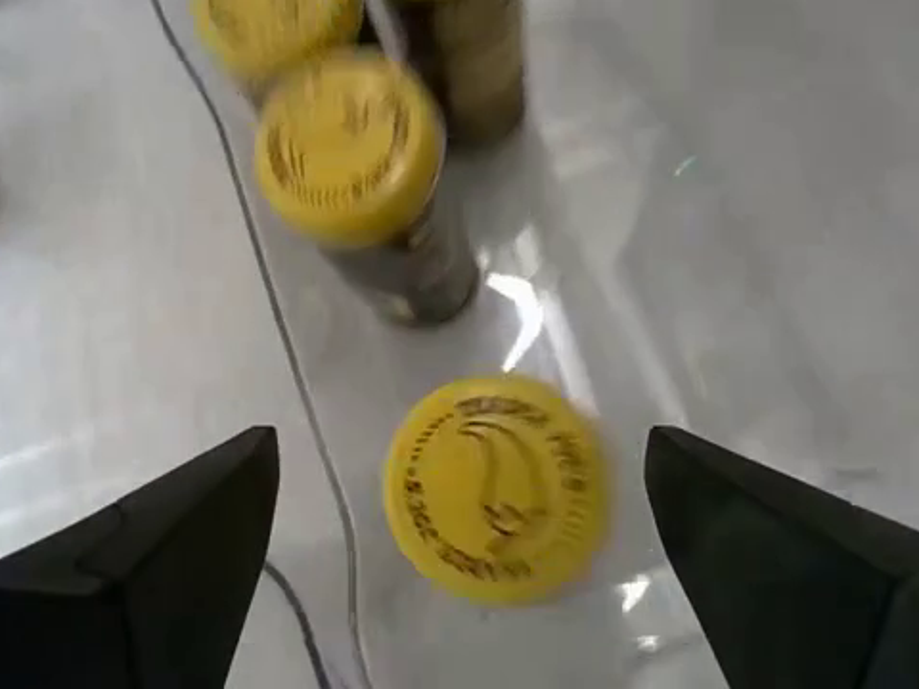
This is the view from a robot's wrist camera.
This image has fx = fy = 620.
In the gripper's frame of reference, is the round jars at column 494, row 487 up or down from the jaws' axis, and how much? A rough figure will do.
Looks like 17 mm down.
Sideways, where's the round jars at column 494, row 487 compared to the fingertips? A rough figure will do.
Approximately 7 mm right.
